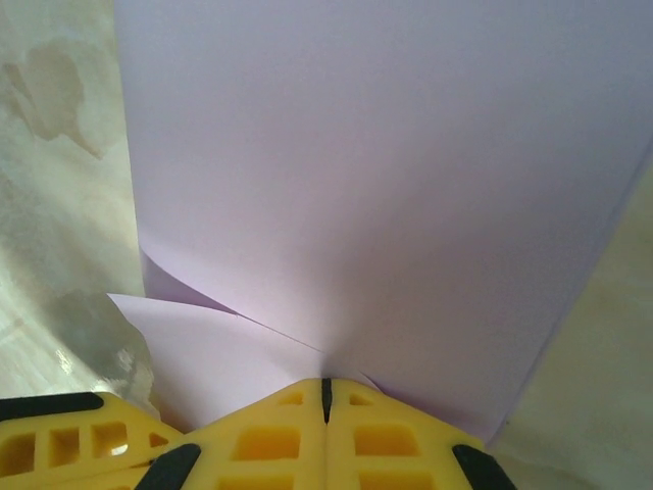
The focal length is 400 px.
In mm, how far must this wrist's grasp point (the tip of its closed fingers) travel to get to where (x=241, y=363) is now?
28

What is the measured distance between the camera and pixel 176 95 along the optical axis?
0.086 m

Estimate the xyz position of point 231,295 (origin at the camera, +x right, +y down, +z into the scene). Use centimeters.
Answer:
(-2.4, 1.1, 9.9)

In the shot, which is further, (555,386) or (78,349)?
(78,349)

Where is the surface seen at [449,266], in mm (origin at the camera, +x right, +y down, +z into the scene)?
(21, 3, 67)

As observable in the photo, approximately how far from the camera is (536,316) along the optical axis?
63mm

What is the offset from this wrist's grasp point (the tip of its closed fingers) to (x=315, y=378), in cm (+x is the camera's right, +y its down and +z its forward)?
(-0.3, -0.7, -0.5)

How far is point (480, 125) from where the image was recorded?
0.057 metres

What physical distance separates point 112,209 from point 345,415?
0.089m

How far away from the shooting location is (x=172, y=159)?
9.4 centimetres

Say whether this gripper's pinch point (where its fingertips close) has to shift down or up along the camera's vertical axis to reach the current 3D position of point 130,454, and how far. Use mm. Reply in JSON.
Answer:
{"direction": "down", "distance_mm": 28}

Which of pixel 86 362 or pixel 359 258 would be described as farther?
pixel 86 362

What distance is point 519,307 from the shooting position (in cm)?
6.4

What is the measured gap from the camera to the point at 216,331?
0.107 meters

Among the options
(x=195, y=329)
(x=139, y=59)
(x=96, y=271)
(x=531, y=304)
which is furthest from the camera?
(x=96, y=271)

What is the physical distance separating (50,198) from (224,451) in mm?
116

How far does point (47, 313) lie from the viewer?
0.174 meters

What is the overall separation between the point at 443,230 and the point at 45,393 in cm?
24.8

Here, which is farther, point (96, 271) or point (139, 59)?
point (96, 271)

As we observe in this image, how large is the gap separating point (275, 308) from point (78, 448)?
0.088m

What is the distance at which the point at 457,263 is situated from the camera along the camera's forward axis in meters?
0.066

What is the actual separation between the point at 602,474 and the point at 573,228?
0.043 m

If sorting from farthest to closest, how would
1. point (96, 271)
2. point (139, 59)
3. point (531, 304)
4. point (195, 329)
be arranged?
point (96, 271) → point (195, 329) → point (139, 59) → point (531, 304)

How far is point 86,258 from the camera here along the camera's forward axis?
0.136 m

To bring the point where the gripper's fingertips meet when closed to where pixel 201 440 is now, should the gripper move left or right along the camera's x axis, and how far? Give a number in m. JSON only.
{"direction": "left", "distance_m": 0.021}

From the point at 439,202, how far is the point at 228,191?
47mm

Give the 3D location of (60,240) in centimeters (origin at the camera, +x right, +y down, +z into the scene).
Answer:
(-9.5, -0.3, 14.2)
